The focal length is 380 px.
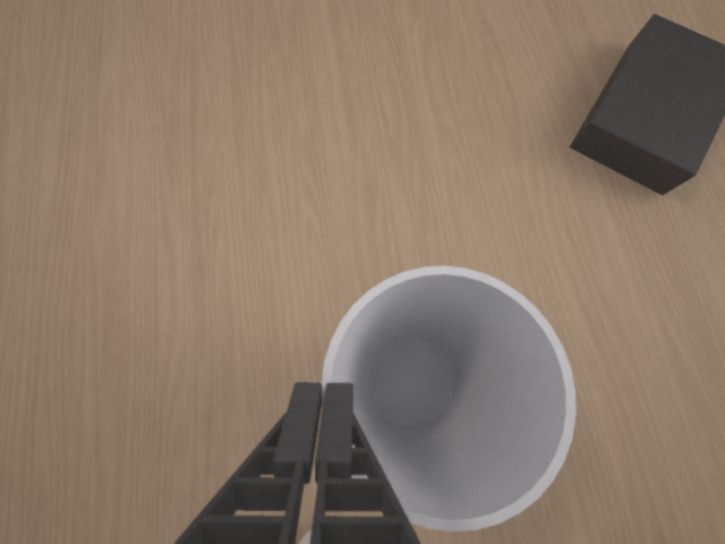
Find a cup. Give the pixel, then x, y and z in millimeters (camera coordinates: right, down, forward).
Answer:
(457, 393), at (53, 69, 217)

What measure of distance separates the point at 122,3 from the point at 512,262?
0.363 meters

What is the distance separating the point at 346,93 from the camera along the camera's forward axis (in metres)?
0.284

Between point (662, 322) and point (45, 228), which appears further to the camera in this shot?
point (45, 228)

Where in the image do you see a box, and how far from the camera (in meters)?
[658,107], 0.243 meters

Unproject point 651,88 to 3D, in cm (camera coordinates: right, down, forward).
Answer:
(18.6, -11.8, 24.7)

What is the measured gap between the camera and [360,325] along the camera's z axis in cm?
14.3

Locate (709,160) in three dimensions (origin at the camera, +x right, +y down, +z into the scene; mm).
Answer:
(240, -77, 265)

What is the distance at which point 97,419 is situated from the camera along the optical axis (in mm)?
228

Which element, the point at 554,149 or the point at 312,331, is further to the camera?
the point at 554,149

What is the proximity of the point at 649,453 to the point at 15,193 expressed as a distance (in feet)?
1.438

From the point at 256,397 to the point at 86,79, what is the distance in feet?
0.890

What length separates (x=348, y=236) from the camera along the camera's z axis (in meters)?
0.255

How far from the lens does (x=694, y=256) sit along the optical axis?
0.248 meters

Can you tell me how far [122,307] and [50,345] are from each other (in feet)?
0.158

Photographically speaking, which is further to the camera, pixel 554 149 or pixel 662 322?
pixel 554 149

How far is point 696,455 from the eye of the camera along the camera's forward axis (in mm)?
218

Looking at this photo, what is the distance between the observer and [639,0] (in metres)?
0.301

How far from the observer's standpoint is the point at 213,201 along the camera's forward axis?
0.264 metres
